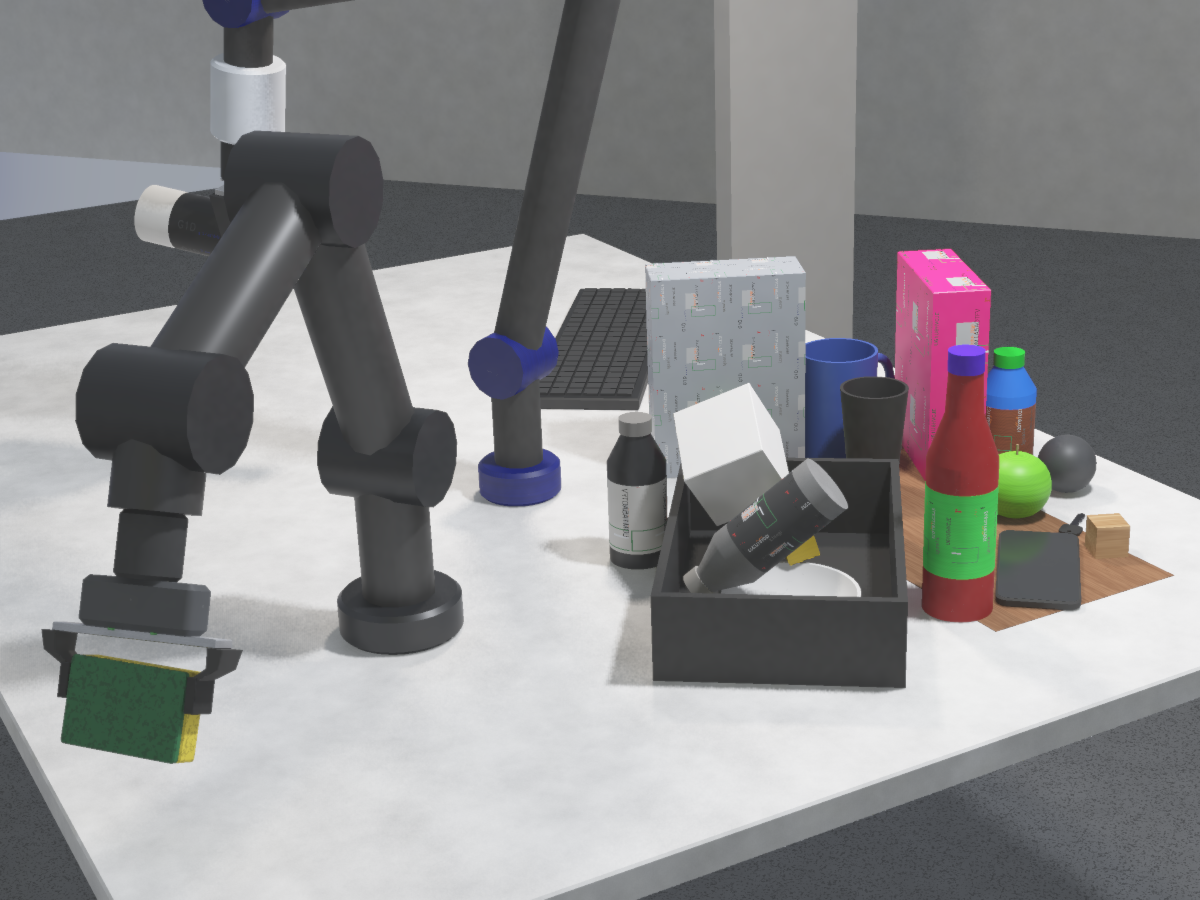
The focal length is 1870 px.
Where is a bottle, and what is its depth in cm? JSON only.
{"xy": [636, 494], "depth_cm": 166.7}
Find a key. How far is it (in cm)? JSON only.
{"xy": [1073, 526], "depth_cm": 174.1}
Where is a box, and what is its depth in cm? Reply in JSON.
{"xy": [729, 452], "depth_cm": 159.3}
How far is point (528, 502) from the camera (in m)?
1.84
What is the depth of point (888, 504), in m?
1.73
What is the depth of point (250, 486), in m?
1.91
